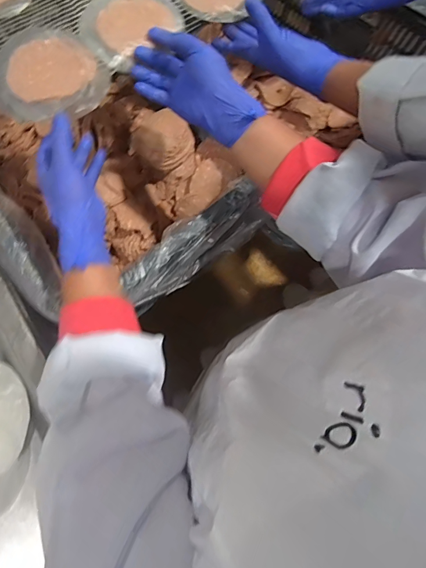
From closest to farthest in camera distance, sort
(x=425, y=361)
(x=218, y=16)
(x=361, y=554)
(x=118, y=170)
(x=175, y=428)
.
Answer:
(x=361, y=554) < (x=425, y=361) < (x=175, y=428) < (x=218, y=16) < (x=118, y=170)

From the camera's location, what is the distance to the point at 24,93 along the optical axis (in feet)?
1.100

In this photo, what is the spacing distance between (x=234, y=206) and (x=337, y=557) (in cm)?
37.1

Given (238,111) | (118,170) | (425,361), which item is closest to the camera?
(425,361)

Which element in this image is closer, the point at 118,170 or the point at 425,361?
the point at 425,361

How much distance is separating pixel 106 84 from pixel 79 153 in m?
0.089

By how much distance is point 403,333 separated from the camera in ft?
0.678

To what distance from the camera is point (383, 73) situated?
0.350 metres

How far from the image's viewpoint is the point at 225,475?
226 mm

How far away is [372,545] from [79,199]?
0.301 meters

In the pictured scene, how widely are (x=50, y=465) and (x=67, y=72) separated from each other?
1.211ft

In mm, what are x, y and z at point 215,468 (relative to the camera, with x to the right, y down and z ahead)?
(-4, 94, 242)

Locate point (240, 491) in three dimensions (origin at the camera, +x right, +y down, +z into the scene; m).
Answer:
(0.007, 0.087, 0.205)

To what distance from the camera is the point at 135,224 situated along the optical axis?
570 millimetres

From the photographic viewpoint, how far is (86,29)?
14.16 inches

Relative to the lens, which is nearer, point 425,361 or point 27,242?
point 425,361

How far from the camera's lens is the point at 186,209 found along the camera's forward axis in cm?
59.1

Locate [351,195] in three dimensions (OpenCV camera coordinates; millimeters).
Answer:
(113, -83, 341)

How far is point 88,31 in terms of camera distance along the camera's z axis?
14.16 inches

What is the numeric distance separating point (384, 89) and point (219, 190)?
0.286m

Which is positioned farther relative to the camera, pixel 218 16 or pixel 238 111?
pixel 218 16

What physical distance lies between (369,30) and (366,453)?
70.7cm

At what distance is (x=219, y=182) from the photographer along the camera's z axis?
0.582 metres
